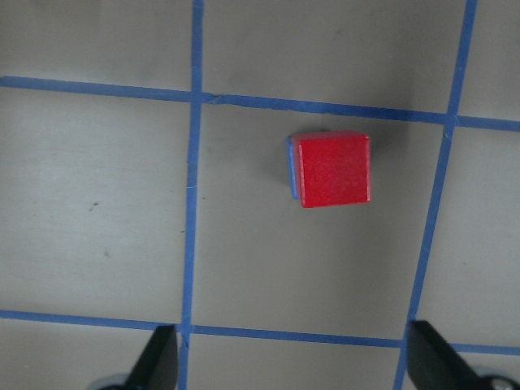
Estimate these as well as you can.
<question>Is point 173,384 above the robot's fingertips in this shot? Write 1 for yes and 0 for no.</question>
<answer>0</answer>
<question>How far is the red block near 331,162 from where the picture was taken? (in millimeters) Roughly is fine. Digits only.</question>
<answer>288</answer>
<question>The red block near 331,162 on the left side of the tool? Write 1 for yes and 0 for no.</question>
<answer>0</answer>
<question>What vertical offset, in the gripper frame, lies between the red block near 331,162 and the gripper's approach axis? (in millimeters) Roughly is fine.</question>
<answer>68 up</answer>
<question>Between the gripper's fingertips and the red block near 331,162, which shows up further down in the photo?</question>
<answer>the gripper's fingertips</answer>
